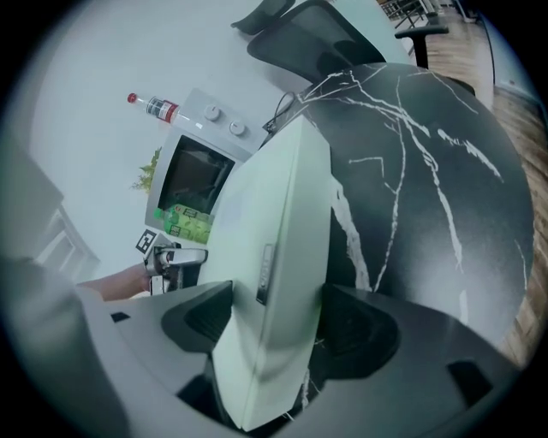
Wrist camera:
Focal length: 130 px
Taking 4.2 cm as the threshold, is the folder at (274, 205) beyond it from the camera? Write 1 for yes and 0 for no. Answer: 1
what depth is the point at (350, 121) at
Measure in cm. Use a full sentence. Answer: In camera coordinates, the point at (350, 121) has a depth of 13.9 cm.
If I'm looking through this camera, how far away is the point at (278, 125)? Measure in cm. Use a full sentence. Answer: The distance between the lens and the point at (278, 125) is 35.8 cm.
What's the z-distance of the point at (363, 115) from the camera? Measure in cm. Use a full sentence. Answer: The range from the camera to the point at (363, 115) is 12.3 cm.
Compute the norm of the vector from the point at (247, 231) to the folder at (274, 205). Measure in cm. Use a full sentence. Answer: Measured point to point, the point at (247, 231) and the folder at (274, 205) are 3.4 cm apart.
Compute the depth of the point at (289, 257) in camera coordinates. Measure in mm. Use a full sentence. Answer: Relative to the camera, the point at (289, 257) sits at a depth of 76 mm.
